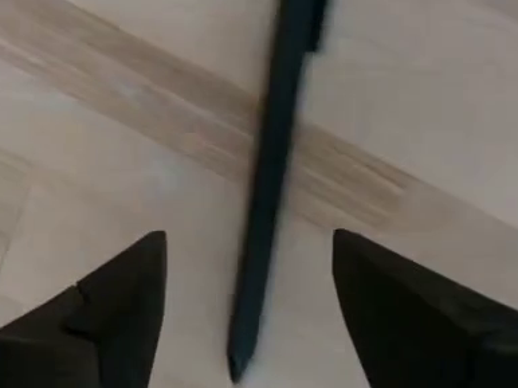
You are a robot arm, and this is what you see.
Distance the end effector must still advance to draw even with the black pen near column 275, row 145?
approximately 1.5 centimeters

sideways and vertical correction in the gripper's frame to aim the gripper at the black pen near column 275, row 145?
right: 0.8 centimeters / up: 2.2 centimeters

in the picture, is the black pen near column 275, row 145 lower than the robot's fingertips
no

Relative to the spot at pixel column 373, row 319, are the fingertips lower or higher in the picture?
higher

